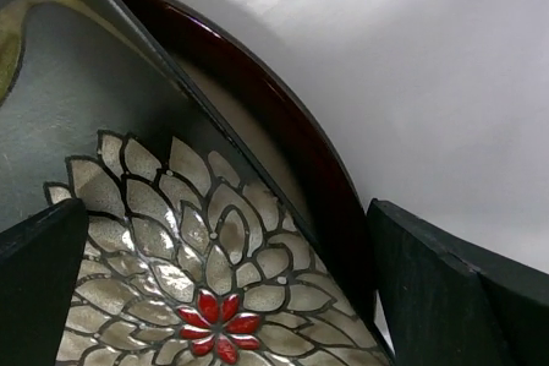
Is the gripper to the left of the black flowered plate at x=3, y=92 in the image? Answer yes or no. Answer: no
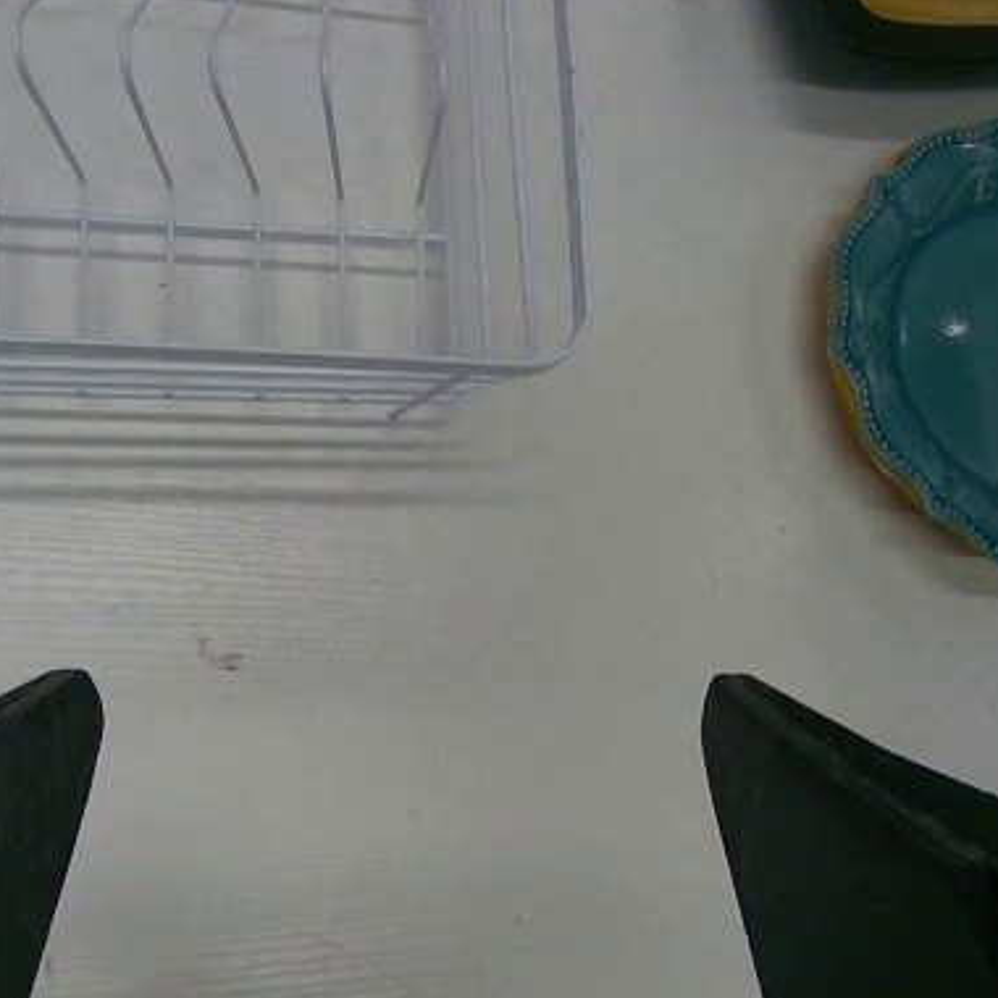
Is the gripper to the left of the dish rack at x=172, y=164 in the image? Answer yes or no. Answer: no
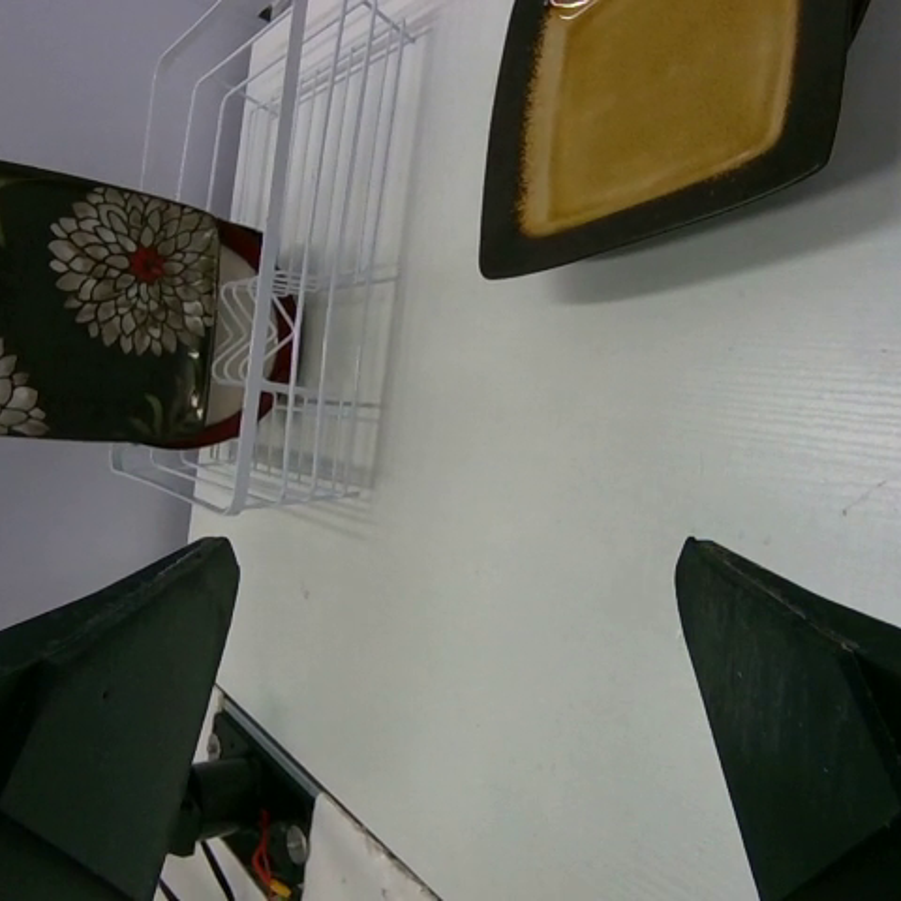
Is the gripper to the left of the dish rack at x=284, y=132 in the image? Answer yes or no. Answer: no
